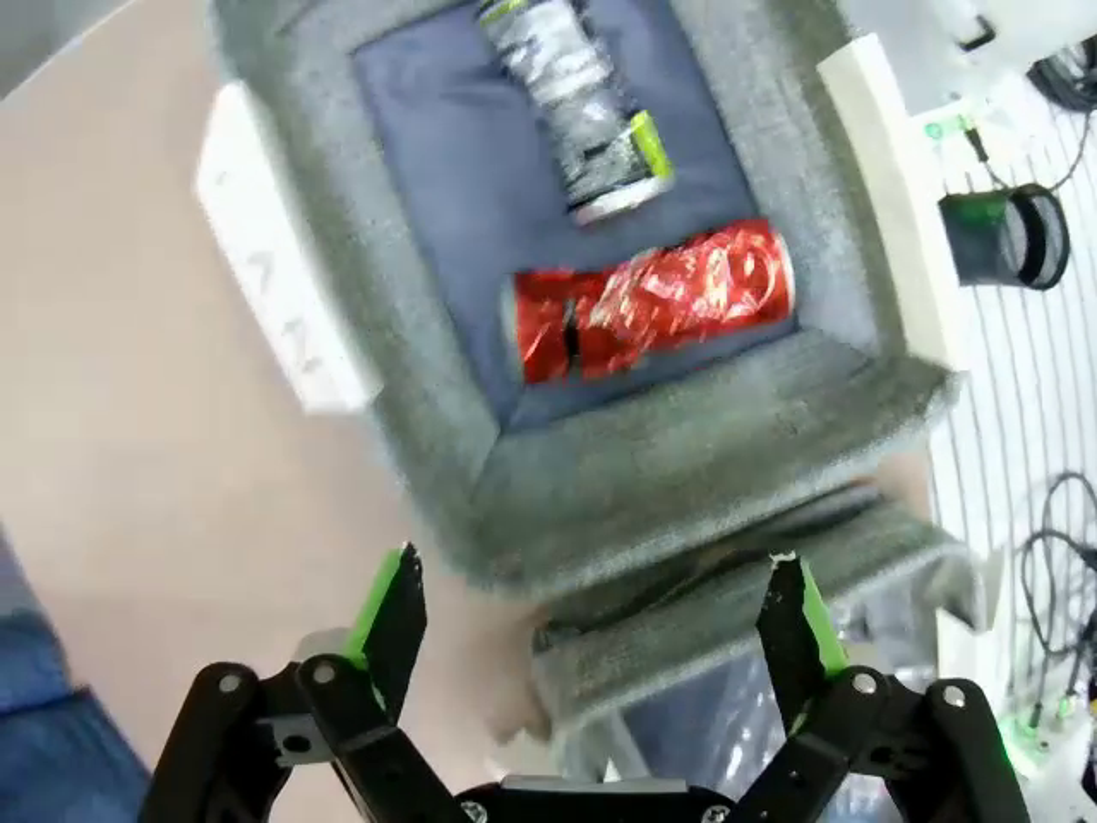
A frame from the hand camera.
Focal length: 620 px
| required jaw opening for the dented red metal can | 4.2cm |
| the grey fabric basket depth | 27.7cm |
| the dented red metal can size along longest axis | 12.2cm |
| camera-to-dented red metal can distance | 25.6cm |
